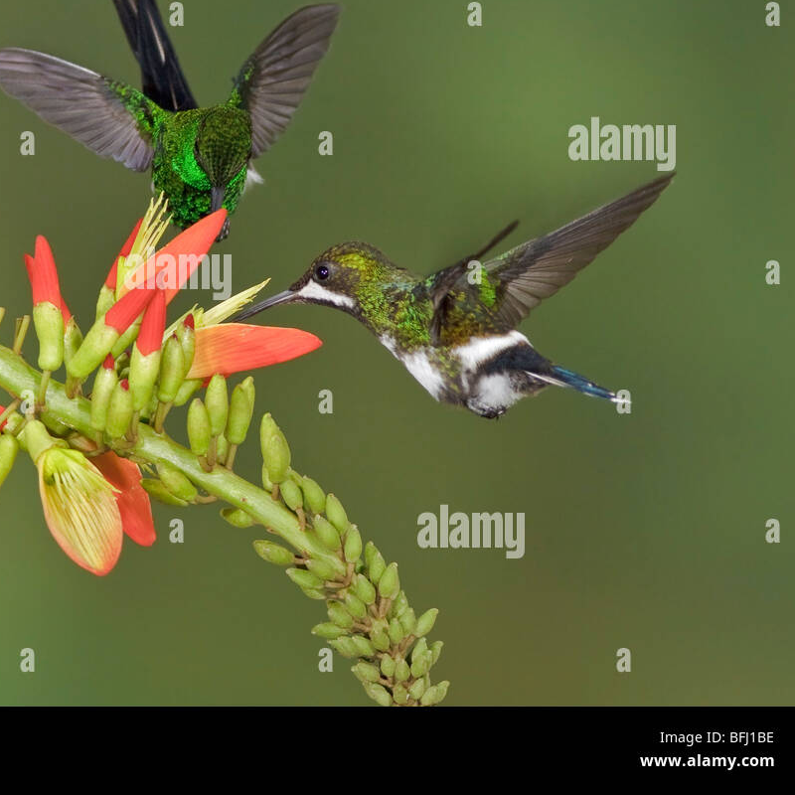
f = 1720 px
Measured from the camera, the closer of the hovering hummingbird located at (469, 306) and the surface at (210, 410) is the surface at (210, 410).
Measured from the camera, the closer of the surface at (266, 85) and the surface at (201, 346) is the surface at (201, 346).
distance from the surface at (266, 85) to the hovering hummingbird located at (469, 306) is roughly 2.4 inches
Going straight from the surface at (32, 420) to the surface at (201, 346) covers 1.1 inches.
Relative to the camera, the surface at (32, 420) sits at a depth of 10.0 inches.
